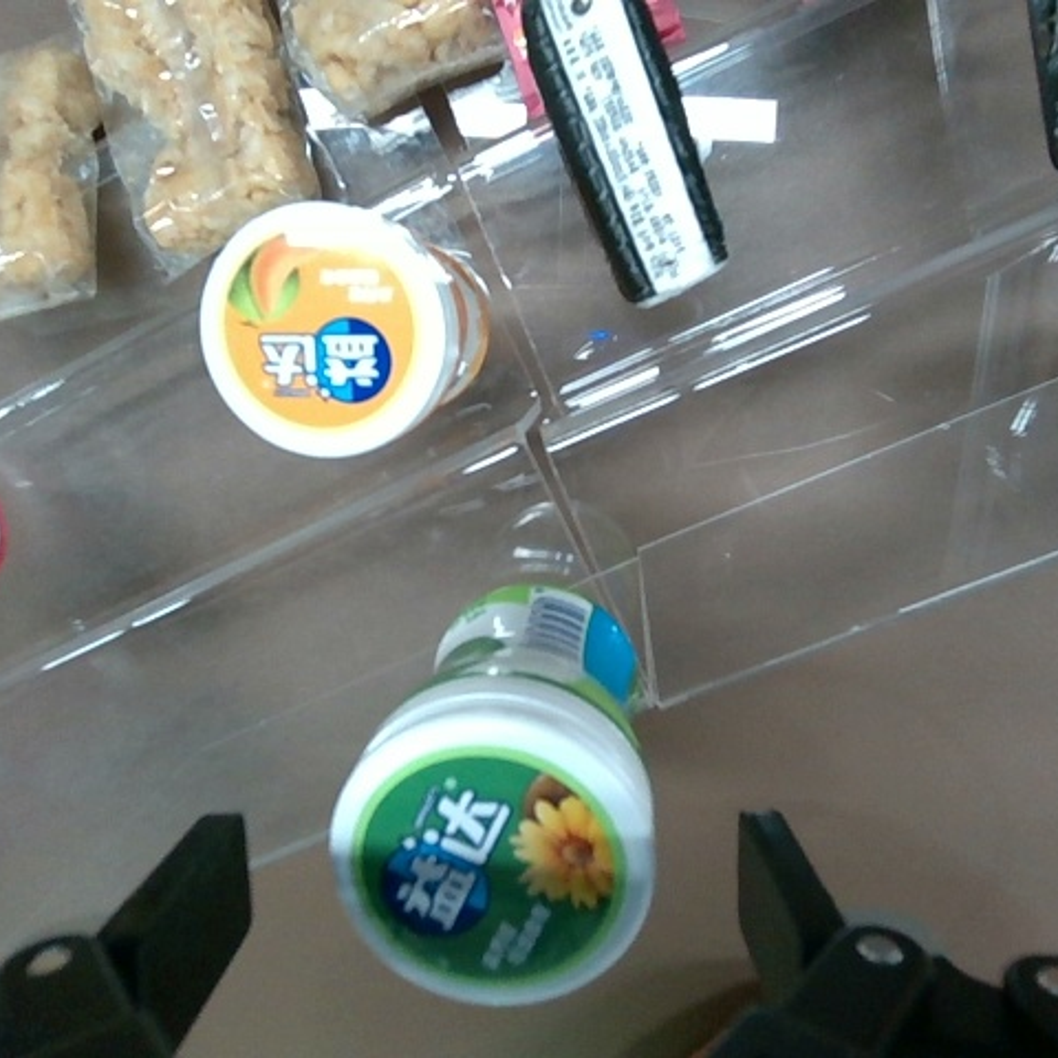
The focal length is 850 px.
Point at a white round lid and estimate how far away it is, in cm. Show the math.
Location: (494, 858)
Opposite edges: (367, 755), (620, 953)
Apparent size = sqrt((620 - 367)^2 + (953 - 755)^2) = 321 px
Physical size ≈ 5.4 cm
Depth = focal length * physical size / apparent size = 850 * 5.4 / 321 = 14.3 cm
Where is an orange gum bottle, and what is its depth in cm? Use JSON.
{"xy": [338, 329], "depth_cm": 18.2}
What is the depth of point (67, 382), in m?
0.365
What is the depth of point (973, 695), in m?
0.367
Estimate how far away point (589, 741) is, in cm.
13.9
